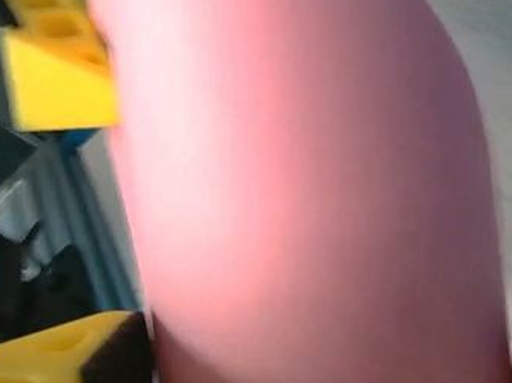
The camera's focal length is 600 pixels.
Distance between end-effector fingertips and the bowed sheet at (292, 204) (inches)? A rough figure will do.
1
